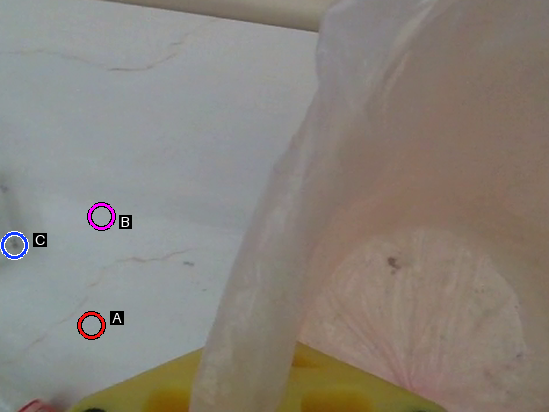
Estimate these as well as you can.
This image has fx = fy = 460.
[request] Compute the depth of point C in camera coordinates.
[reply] 34.7 cm.
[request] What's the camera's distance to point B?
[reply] 36.9 cm.
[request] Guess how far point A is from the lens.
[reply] 35.1 cm.
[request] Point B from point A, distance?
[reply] 8.7 cm.
